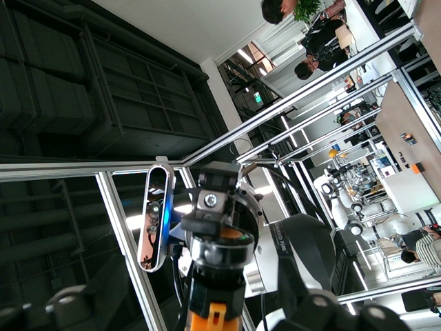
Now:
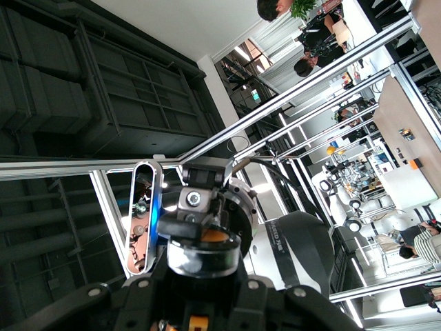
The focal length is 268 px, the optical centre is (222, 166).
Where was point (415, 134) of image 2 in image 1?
[417, 139]
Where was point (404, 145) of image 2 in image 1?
[406, 149]
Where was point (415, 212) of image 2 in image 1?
[416, 216]
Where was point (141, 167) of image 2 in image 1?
[155, 170]
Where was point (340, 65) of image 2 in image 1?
[344, 69]
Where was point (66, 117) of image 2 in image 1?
[70, 118]
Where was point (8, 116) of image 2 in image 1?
[14, 116]
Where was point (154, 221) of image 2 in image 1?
[166, 220]
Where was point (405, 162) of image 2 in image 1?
[407, 166]
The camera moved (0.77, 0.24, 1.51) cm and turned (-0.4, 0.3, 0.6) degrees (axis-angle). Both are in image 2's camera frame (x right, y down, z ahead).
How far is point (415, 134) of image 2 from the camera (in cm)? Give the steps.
In image 1: (417, 139)
Lens distortion: small
Corrected for the turn = (417, 139) rotated by (0.4, -0.3, -0.6) degrees = (415, 135)
Disparity in y = 135 - 134 = 1 px, too small to triangulate
Estimated depth ≈ 177.6 cm
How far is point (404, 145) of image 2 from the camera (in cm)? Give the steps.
In image 1: (406, 149)
Lens distortion: small
Corrected for the turn = (406, 149) rotated by (0.4, -0.3, -0.6) degrees = (404, 145)
Disparity in x = 404 - 404 = 0 px, too small to triangulate
Estimated depth ≈ 231.0 cm
